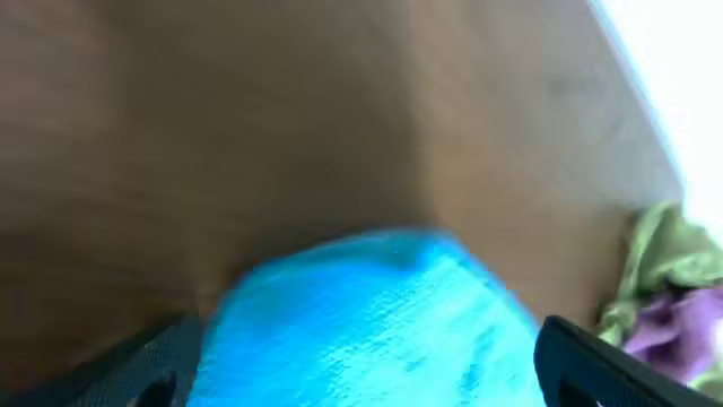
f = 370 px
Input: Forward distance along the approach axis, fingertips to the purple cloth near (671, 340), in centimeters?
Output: That'd be 19.4 cm.
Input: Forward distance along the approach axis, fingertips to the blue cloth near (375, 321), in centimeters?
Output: That'd be 3.6 cm.
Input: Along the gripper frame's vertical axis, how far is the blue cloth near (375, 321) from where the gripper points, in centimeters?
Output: The gripper should go 3.0 cm down.
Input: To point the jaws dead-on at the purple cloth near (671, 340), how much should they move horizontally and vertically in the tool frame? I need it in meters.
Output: Move 0.305 m right and 0.209 m down.
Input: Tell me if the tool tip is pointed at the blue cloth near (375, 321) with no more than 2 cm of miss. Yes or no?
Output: no
